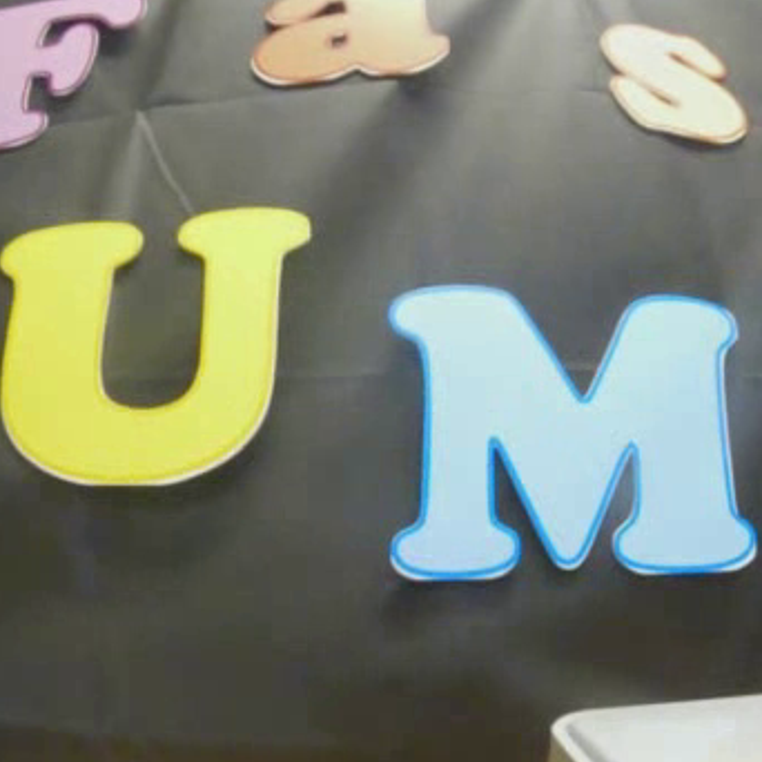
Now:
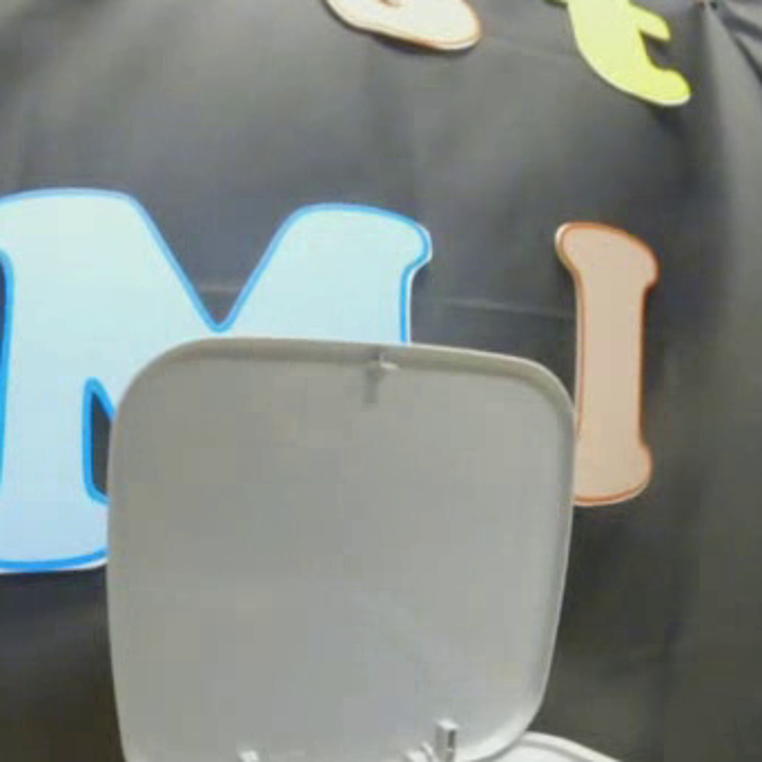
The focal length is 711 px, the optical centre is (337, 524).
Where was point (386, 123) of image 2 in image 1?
[686, 216]
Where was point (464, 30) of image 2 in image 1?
[734, 122]
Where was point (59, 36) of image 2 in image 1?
[415, 142]
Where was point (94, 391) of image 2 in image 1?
[495, 446]
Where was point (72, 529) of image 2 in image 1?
[480, 548]
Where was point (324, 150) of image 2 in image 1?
[643, 245]
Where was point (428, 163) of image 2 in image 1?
[725, 251]
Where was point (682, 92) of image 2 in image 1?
out of view
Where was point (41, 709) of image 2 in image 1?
[439, 687]
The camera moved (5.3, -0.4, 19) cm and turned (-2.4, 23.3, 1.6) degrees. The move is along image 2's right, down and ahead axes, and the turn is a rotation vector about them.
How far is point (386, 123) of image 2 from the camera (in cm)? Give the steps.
In image 1: (686, 216)
Lens distortion: too large to triangulate
Depth by eye: about 59.5 cm
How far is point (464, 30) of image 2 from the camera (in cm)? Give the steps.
In image 1: (734, 122)
Lens distortion: too large to triangulate
Depth by eye: about 61.9 cm
